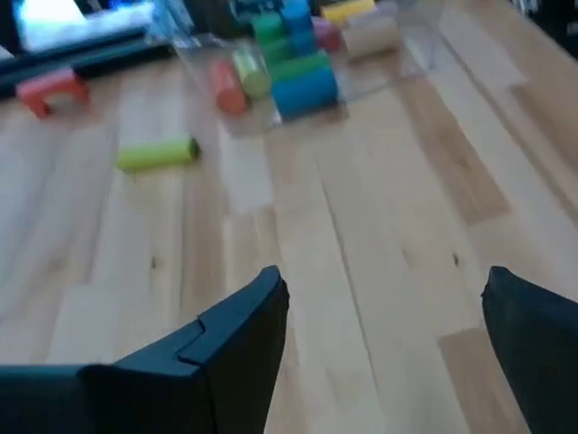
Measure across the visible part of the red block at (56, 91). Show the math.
Actual size ≈ 7.0 cm
Edge pixels: (23, 103), (83, 82)
Size in pixels = √((83 - 23)² + (103 - 82)²) = 64 px
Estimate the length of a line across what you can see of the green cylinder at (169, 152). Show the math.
Actual size ≈ 8.0 cm
Edge pixels: (116, 161), (199, 147)
Size in pixels = √((199 - 116)² + (161 - 147)²) = 84 px
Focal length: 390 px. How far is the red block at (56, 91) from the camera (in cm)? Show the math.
Depth = focal length × actual size / size in pixels = 390 × 7.0 / 64 = 42.7 cm
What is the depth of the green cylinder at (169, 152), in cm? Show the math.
Depth = focal length × actual size / size in pixels = 390 × 8.0 / 84 = 37.1 cm
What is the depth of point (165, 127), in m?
0.417
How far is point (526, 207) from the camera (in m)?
0.292
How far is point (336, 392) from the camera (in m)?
0.234
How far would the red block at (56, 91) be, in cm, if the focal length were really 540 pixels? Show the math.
Depth = focal length × actual size / size in pixels = 540 × 7.0 / 64 = 59.1 cm
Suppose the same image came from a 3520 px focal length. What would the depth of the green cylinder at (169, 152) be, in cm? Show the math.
Depth = focal length × actual size / size in pixels = 3520 × 8.0 / 84 = 335.2 cm
